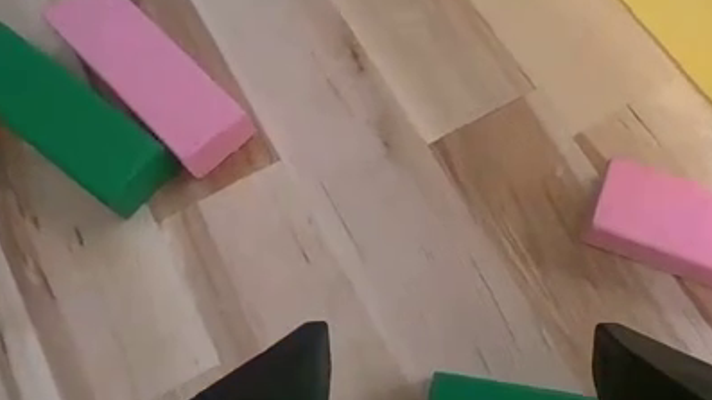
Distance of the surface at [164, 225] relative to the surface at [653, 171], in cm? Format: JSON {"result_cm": 15.0}
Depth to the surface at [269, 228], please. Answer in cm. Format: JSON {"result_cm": 18.5}
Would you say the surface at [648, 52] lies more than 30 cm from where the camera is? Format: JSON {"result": false}
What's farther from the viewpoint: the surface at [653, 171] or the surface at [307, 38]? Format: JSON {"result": "surface at [307, 38]"}
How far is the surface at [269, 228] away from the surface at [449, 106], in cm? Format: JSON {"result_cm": 7.2}
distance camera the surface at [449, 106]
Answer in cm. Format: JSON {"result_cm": 19.7}
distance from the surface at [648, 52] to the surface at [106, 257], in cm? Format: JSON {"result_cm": 19.3}
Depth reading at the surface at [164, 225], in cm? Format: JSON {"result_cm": 18.9}
